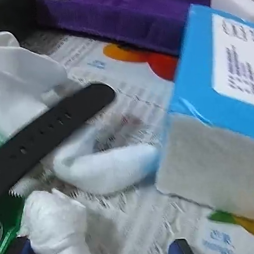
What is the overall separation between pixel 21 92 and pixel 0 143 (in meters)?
0.03

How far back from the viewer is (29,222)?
109 millimetres

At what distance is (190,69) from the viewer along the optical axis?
133 mm

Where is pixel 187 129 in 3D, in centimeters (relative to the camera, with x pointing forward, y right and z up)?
(11.2, 2.5, -0.1)

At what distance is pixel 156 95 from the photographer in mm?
211

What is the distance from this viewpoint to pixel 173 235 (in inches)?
4.95

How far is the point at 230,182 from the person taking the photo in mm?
123

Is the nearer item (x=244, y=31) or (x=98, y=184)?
(x=98, y=184)

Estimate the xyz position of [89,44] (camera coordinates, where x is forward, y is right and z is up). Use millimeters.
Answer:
(260, -35, 81)

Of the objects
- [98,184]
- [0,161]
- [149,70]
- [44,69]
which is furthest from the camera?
[149,70]

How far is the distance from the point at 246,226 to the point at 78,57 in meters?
0.19

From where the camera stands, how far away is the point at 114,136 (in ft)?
0.56

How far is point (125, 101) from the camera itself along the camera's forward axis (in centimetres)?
20.1

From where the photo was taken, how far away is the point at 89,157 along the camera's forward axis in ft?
0.44

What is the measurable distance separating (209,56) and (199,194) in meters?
0.07

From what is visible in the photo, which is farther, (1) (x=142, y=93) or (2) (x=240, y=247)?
(1) (x=142, y=93)

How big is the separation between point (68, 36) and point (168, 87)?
0.12 m

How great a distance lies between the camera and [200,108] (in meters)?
0.11

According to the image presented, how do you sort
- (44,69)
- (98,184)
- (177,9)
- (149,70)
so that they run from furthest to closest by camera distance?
(177,9)
(149,70)
(44,69)
(98,184)

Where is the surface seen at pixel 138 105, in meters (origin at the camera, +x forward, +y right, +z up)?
(0.199, 0.008, 0.015)

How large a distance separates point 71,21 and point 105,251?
219mm

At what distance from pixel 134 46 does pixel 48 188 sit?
17.5 centimetres

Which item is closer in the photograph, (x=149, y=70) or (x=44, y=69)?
(x=44, y=69)
